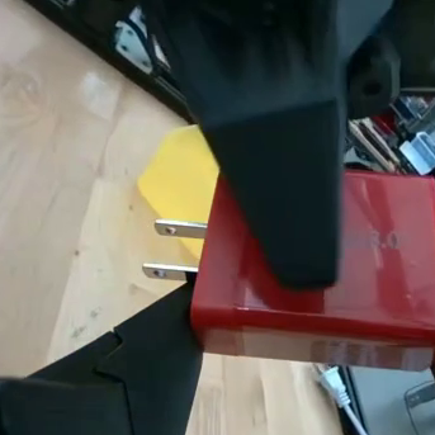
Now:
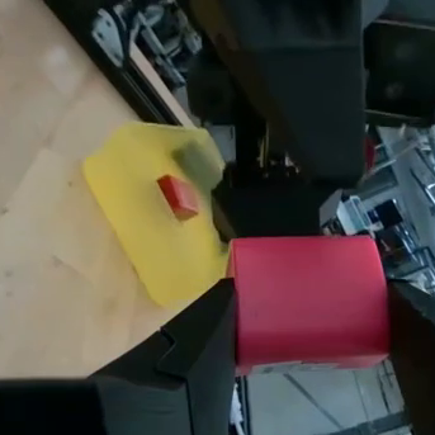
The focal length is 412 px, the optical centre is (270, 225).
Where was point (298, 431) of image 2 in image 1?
[410, 379]
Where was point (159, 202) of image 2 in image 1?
hidden
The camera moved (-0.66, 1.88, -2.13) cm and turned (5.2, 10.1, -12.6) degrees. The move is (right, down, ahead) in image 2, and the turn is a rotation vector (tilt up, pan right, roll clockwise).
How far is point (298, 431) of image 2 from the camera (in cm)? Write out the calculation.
In image 1: (410, 379)
Lens distortion: small
Without the rotation = (410, 379) rotated by (-5.2, -10.1, 12.6) degrees = (297, 436)
Parallax in y = 436 − 431 = 5 px, too small to triangulate
Estimated depth ≈ 285.7 cm
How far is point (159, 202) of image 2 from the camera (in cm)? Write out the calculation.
In image 1: hidden, so can't triangulate
Estimated depth ≈ 37.9 cm
